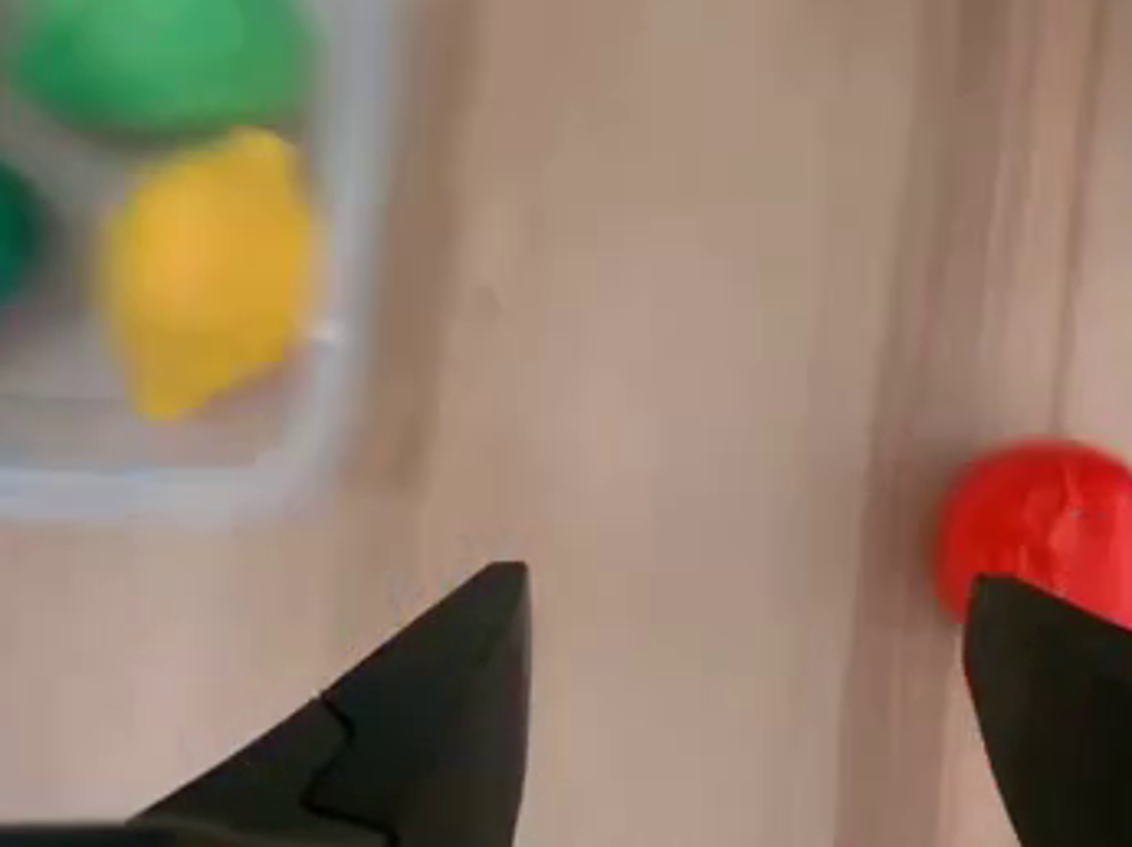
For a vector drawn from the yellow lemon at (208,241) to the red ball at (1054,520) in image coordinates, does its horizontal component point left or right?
right
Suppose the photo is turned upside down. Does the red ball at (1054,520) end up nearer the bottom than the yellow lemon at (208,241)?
no
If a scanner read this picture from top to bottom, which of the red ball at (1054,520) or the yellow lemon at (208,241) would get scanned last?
the red ball
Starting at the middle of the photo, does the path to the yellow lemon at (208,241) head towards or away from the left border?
towards
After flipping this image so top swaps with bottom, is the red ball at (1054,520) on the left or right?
right
